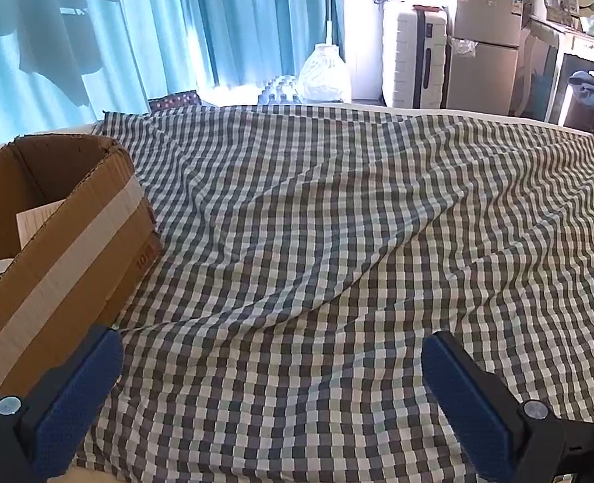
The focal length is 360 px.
**Question:** what depth is the box at (52, 279) at
Use a full sentence.
**Answer:** The distance between the lens and the box at (52, 279) is 23.9 cm.

**Question:** Give me the depth of the cloth at (361, 244). Use a full sentence.
**Answer:** The cloth at (361, 244) lies at roughly 39.1 cm from the camera.

**Question:** how far away is the spot at (229, 86) from the camera in this shot
Use a full sentence.
**Answer:** The distance from the camera to the spot at (229, 86) comes out to 219.5 cm.

**Question:** How far is the cloth at (361, 244) located from the spot at (120, 170)? Use a full sentence.
**Answer:** The cloth at (361, 244) and the spot at (120, 170) sit about 26.2 cm from each other.

**Question:** Of the spot at (120, 170) and the spot at (399, 74), which sits deeper in the scene? Use a full sentence.
**Answer:** From the camera's viewpoint, the farther of the spot at (120, 170) and the spot at (399, 74) is the spot at (399, 74).

**Question:** How far is the spot at (76, 275) from me, looking through this camera? Use a full sentence.
**Answer:** The spot at (76, 275) lies at roughly 26.6 cm from the camera.

**Question:** From the camera, how far is the spot at (378, 93)? Use a full sentence.
**Answer:** The distance between the lens and the spot at (378, 93) is 207.0 cm.

